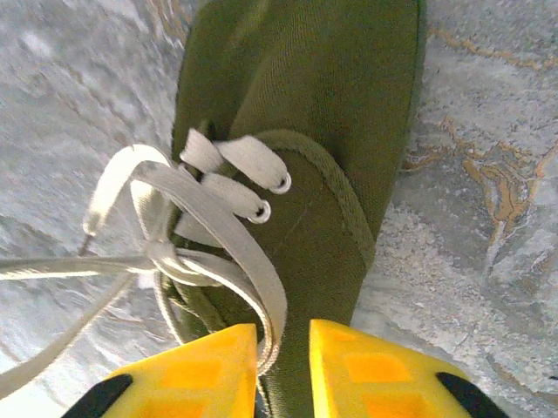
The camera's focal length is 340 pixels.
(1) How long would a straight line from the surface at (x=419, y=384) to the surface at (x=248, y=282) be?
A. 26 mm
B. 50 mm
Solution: B.
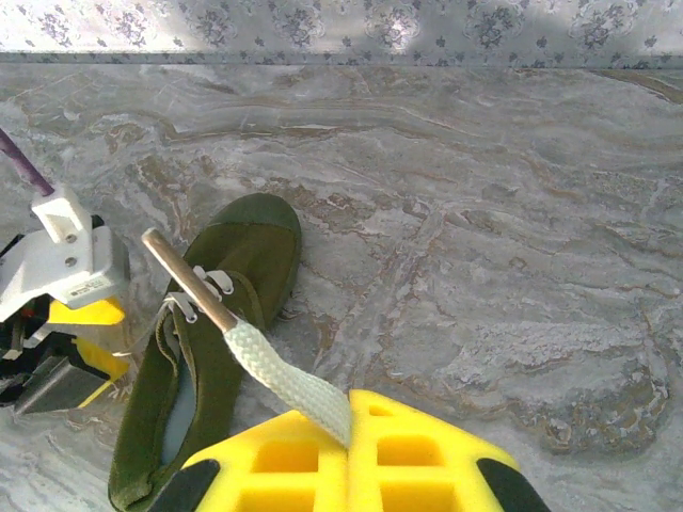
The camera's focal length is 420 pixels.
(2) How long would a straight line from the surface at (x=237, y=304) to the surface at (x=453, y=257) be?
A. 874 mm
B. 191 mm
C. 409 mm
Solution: B.
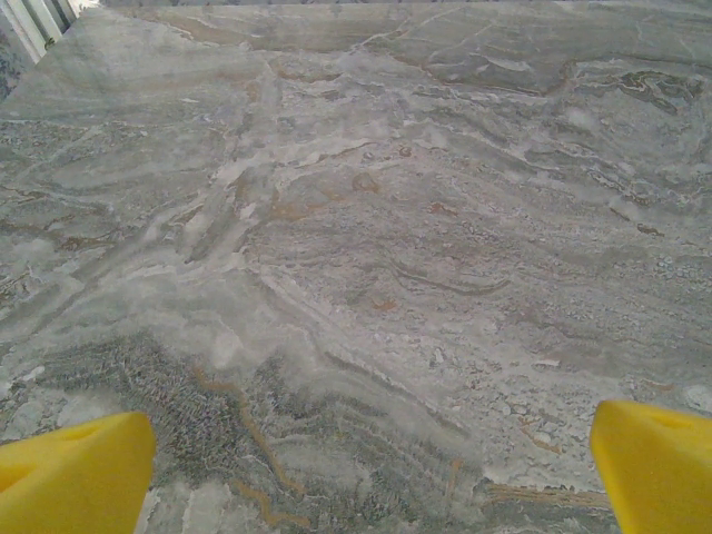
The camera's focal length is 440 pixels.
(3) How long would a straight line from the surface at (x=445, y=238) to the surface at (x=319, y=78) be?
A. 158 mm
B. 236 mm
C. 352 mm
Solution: A.
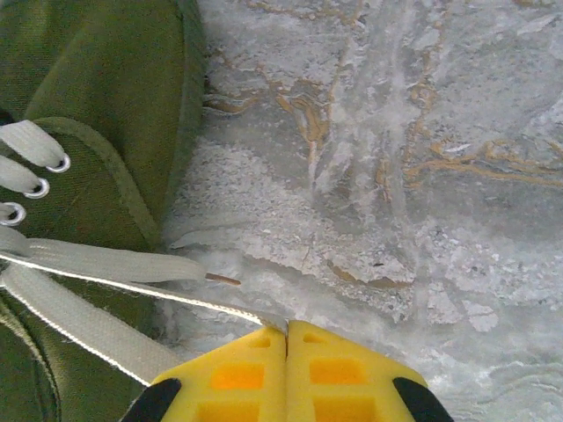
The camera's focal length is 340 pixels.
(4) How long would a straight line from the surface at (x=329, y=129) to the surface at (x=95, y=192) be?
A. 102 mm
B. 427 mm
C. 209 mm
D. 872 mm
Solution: A.
